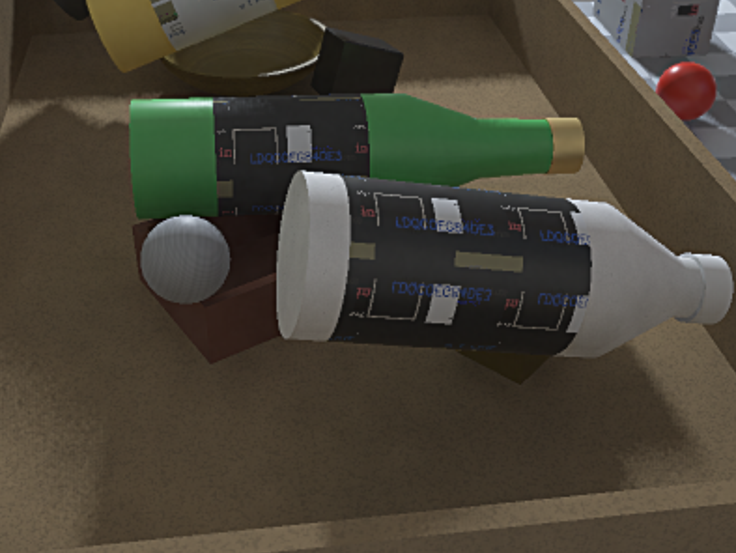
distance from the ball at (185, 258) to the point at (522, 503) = 18.6 centimeters
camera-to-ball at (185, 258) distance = 41.4 centimeters
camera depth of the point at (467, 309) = 36.3 centimeters
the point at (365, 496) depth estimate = 39.5 centimeters
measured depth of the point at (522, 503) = 30.1 centimeters
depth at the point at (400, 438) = 42.2 centimeters
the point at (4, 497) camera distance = 39.0 centimeters
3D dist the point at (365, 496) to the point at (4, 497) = 14.6 centimeters
